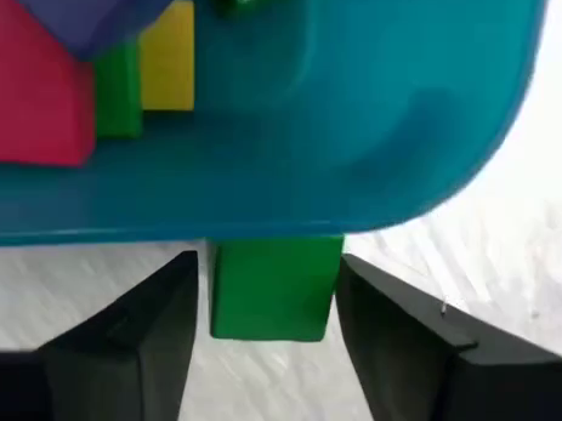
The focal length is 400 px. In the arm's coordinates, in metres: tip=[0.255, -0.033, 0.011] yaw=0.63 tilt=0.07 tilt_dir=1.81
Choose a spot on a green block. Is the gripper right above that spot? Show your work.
Green block: pixel (277, 286)
Spot straight below the gripper: (269, 270)
Gap right in the picture ≈ 0.001 m
Gap up in the picture ≈ 0.002 m
Picture right, in the arm's axes = (cos(yaw), sin(yaw)) = (cos(0.63), sin(0.63)) = (0.808, 0.589)
Picture up, in the arm's axes = (-sin(yaw), cos(yaw)) = (-0.589, 0.808)
Move = gap right × picture right + gap up × picture up = 0.001 × (0.808, 0.589) + 0.002 × (-0.589, 0.808) = (0.000, 0.002) m
Target = tip + move = (0.255, -0.033) + (0.000, 0.002) = (0.255, -0.031) m
Length of the move = √(0.000² + 0.002²) = 0.002 m
Lined up (within 0.02 m)? 0.002 < 0.02, so yes
